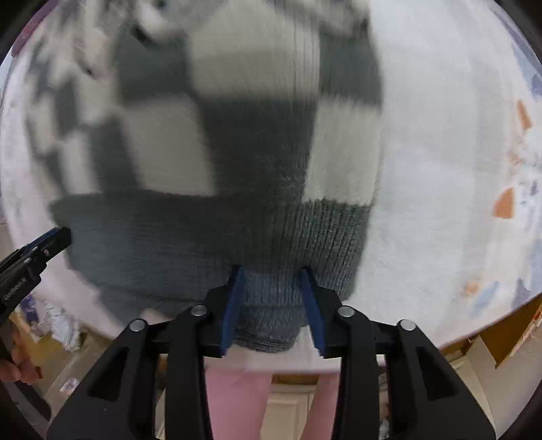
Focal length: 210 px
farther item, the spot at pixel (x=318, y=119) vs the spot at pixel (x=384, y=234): the spot at pixel (x=384, y=234)
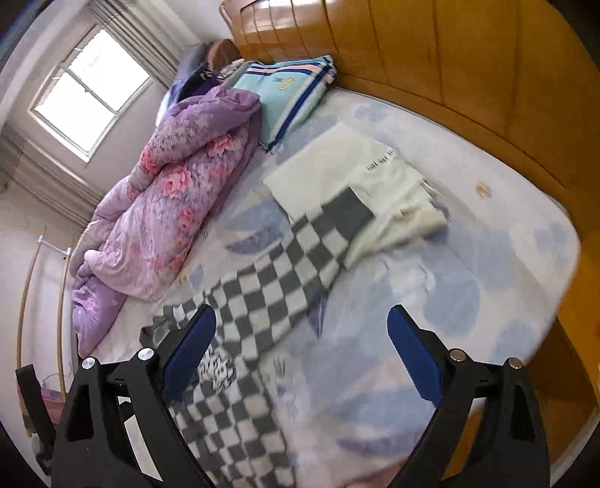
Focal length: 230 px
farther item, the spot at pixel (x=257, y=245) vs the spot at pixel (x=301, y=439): the spot at pixel (x=257, y=245)
